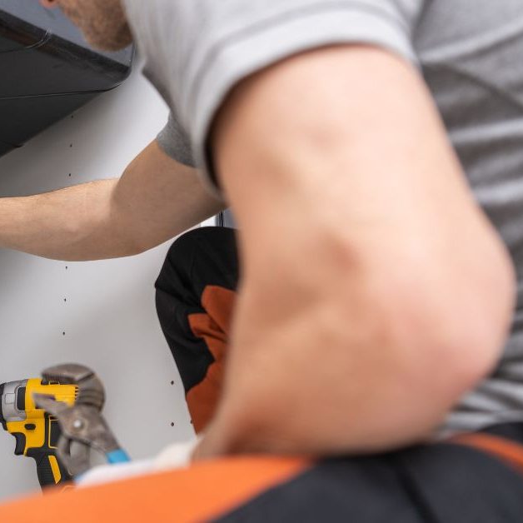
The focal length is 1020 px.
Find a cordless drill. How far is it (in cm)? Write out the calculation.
Position in the image: (31, 422)
Opposite edges: (12, 381), (60, 481)
Span in pixels = √((60 − 12)² + (481 − 381)²) = 111 px
Real span ≈ 14.9 cm
Distance from the camera = focal length × real span ÷ span in pixels = 1020 × 14.9 ÷ 111 = 136.9 cm
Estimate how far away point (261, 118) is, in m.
0.69
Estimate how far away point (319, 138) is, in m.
0.68
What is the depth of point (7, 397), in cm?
140.6
